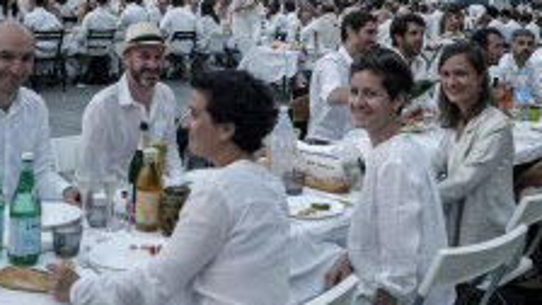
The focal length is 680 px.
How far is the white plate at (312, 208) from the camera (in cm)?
331.9
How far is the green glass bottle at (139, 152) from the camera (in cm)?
333.6
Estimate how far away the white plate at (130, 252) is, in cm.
257.2
